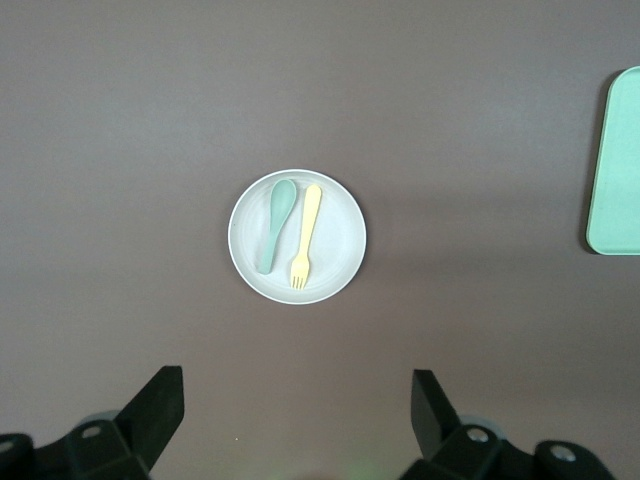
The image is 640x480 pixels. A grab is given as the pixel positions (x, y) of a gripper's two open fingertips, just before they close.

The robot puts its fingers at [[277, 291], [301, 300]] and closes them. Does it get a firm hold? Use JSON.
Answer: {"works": false, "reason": "too_narrow"}

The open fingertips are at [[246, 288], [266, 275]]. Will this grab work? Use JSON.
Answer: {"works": true}

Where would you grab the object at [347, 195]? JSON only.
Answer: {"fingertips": [[288, 283], [290, 308]]}

